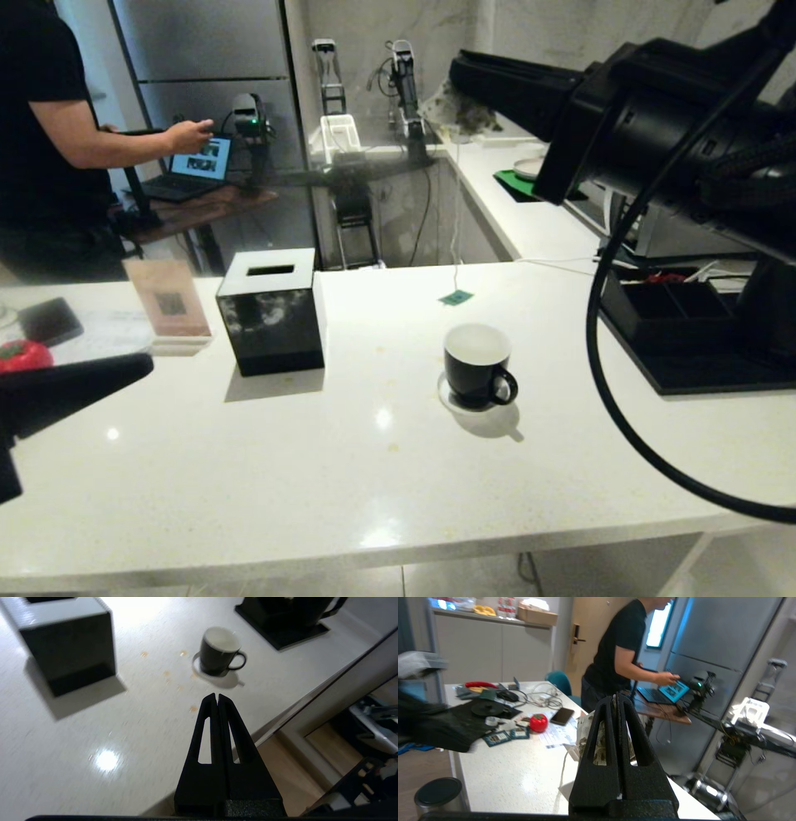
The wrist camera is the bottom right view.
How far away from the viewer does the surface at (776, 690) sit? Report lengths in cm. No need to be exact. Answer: 169 centimeters.
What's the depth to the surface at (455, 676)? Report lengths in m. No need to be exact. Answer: 1.92 meters.
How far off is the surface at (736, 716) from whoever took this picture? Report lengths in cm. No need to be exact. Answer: 126 centimeters.
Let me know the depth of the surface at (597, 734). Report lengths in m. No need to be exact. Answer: 0.10 meters.
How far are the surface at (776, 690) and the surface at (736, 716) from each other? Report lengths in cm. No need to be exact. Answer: 82 centimeters.
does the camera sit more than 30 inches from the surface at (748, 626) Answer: Yes.
